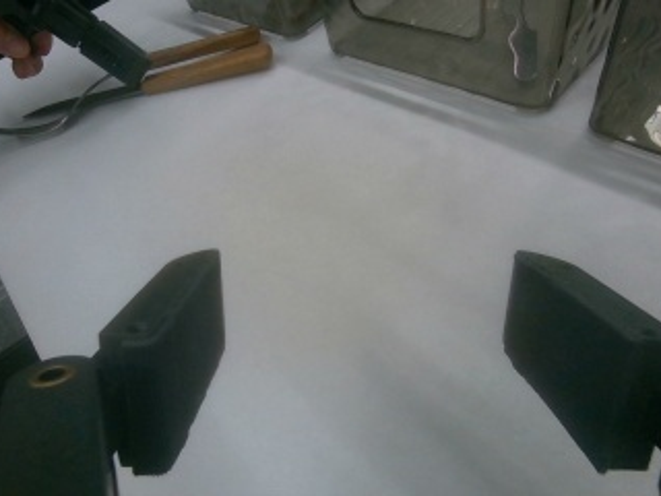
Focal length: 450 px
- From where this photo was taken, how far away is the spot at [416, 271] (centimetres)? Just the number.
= 18.3
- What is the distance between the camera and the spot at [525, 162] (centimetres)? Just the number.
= 20.6
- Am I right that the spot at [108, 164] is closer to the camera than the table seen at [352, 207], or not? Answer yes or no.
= No.
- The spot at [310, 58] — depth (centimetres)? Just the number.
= 30.2
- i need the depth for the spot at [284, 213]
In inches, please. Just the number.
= 8.6
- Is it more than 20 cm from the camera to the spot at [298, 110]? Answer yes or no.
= Yes.
